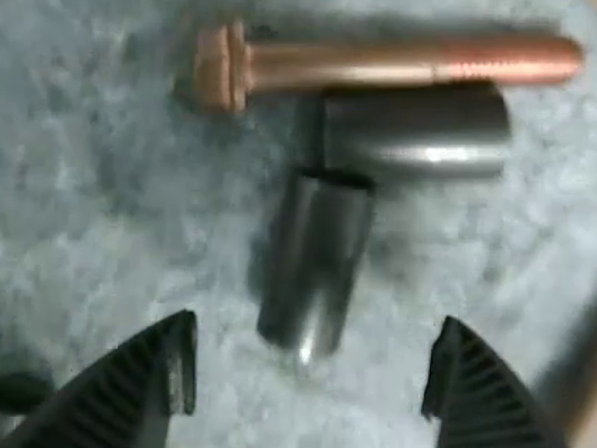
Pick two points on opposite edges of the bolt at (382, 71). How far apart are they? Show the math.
Real span ≈ 7.3 cm
Endpoints: (193, 64), (570, 78)
Span in the image = √((570 − 193)² + (78 − 64)²) = 377 px
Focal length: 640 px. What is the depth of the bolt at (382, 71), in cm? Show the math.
Distance = focal length × real span / span in the image = 640 × 7.3 / 377 = 12.4 cm
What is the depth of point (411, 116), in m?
0.120
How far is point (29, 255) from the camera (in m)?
0.140
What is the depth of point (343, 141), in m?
0.119
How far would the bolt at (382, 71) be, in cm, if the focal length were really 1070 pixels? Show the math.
Distance = focal length × real span / span in the image = 1070 × 7.3 / 377 = 20.7 cm
